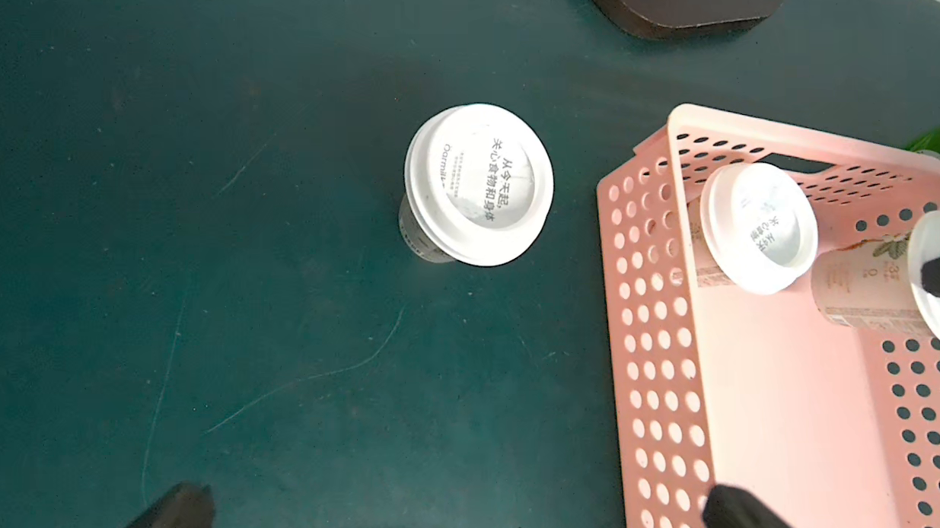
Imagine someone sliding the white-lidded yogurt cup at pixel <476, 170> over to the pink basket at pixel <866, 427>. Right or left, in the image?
Right
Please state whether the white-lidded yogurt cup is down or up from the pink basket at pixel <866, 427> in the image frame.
Up
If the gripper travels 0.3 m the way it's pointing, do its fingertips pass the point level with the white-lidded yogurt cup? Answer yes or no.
Yes
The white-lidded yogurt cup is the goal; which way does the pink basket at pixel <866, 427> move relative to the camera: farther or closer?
Closer
